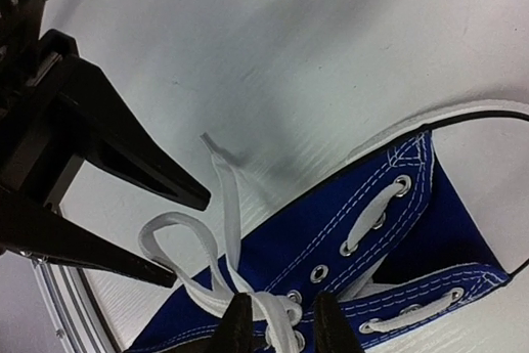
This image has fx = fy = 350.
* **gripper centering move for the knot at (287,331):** Left: 0 cm and down: 4 cm
